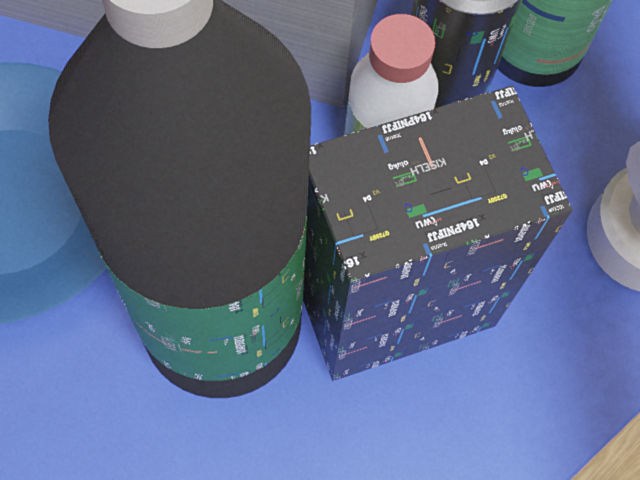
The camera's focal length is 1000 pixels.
Which object has the greater depth, the bottle located at [192, 183] or the surface at [349, 250]?
surface at [349, 250]
Find the distance between the box located at [425, 229] and the camera. Give it in inches. Leave out the unit.
15.7
distance from camera to the surface at [14, 438]? Give it in inches. Leave out the unit.
20.6
From where this photo was taken, how far away is the surface at [580, 343]? Give it in inches. Leave out the unit.
21.7
Need depth of the surface at [293, 262] from the camera. Give it in inches. Leave out the unit.
16.1
Tell me the distance from the viewpoint to the surface at [278, 314]. Give it in inches. Leave out the unit.
17.5
